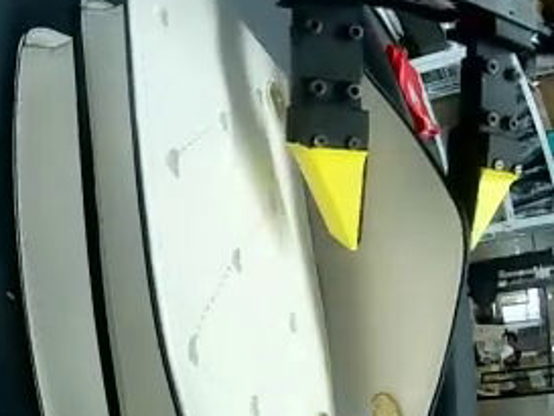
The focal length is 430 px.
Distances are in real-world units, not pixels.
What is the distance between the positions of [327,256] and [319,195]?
0.129 ft

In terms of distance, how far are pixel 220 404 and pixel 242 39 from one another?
0.145 meters

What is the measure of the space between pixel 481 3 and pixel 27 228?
182 mm

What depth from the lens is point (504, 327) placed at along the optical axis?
470.2 cm

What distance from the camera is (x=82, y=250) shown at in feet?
0.441

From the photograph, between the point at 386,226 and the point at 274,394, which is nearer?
the point at 274,394

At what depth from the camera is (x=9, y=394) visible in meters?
0.098

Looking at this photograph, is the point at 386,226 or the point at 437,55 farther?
the point at 437,55

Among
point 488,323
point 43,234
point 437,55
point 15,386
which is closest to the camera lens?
point 15,386

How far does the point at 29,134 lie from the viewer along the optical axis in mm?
128

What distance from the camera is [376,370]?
180 mm

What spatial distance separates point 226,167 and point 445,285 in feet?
0.325

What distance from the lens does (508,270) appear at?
88.61 inches

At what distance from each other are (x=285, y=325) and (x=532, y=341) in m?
5.510

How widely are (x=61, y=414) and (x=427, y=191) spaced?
156 millimetres

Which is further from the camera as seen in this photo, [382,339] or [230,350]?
[382,339]

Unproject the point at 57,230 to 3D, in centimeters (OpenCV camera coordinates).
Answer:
(-7.2, 0.5, 12.9)

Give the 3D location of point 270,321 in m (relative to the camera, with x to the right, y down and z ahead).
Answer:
(-0.002, 0.037, 0.138)

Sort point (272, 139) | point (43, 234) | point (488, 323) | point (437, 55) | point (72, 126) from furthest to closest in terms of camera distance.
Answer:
point (488, 323), point (437, 55), point (272, 139), point (72, 126), point (43, 234)

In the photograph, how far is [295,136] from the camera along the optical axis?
14.8 cm

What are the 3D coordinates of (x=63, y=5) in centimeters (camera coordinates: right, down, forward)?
(-8.8, -9.7, 16.1)

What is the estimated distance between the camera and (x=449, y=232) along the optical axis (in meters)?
0.163

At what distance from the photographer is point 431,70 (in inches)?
112.94
